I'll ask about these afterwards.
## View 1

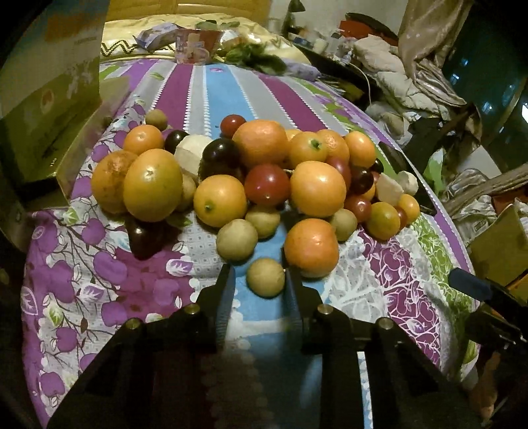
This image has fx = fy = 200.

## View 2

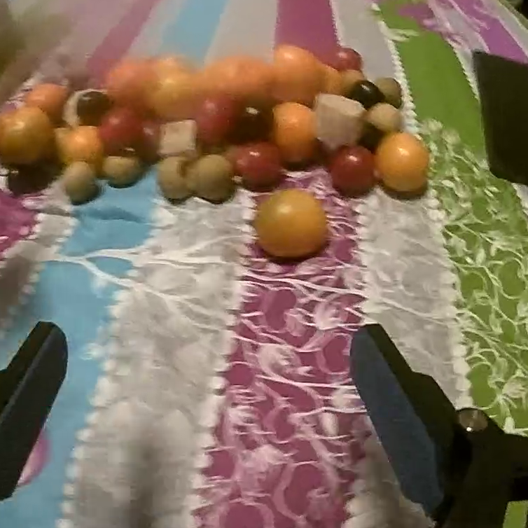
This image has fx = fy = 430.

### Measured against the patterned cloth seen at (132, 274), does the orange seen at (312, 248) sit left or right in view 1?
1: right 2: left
1

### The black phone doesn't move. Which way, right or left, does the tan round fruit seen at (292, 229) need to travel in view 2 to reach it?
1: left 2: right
2

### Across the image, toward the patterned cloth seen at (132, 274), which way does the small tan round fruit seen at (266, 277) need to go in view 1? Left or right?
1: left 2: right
1

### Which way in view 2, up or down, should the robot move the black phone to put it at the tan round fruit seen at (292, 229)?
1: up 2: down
2

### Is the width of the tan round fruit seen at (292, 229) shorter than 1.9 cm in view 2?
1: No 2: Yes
1

